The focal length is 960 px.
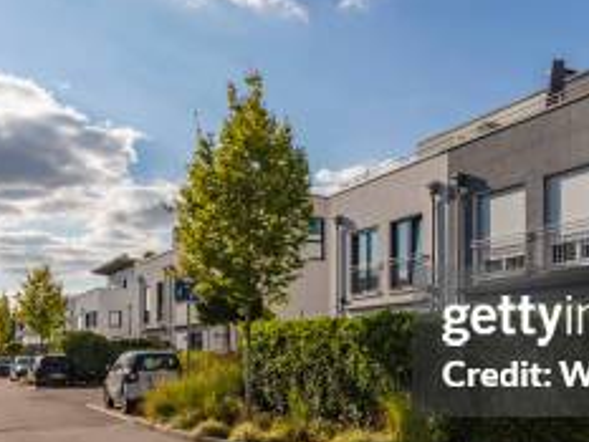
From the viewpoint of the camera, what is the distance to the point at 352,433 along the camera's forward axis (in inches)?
574

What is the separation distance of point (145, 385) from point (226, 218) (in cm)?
748

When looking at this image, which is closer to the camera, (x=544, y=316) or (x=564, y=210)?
(x=544, y=316)

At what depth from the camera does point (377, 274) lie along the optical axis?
95.2ft

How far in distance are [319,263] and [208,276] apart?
13787 mm

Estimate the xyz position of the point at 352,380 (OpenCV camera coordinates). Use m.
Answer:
(0.95, 2.61, 15.73)

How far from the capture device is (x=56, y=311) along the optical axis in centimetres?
6763

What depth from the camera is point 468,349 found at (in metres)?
14.1

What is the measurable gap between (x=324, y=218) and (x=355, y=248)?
286cm

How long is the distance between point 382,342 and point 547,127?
9.44 metres

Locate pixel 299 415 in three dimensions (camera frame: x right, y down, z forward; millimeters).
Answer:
(85, 3417, 16804)

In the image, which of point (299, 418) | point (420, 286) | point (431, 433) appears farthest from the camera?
point (420, 286)

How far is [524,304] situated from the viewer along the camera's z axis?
551 inches

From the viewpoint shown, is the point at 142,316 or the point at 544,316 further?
the point at 142,316

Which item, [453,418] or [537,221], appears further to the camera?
[537,221]

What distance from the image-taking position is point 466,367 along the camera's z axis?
14042 millimetres

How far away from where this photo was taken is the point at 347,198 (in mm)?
31589

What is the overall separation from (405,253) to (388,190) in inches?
87.2

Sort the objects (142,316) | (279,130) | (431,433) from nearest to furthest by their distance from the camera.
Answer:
1. (431,433)
2. (279,130)
3. (142,316)

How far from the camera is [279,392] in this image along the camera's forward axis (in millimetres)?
18248

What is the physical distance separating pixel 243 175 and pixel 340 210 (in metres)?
12.6

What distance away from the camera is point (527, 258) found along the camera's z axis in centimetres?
2220

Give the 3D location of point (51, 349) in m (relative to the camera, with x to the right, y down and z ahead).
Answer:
(-15.19, 8.07, 59.53)
